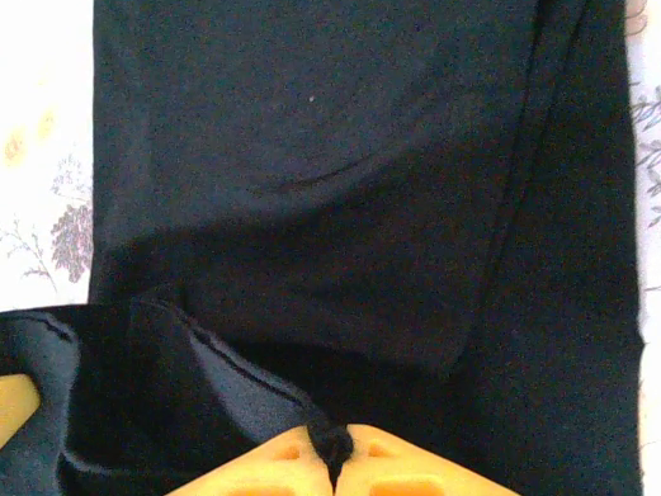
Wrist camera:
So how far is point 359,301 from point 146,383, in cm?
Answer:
Approx. 8.9 cm.
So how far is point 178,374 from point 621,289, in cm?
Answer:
Approx. 14.7 cm.
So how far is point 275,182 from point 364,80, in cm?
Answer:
Approx. 5.1 cm.
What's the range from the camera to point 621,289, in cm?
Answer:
Approx. 13.7 cm.
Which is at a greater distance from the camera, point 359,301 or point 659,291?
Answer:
Point 359,301.
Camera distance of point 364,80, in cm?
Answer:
Approx. 18.1 cm.
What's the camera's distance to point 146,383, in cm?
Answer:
Approx. 18.8 cm.
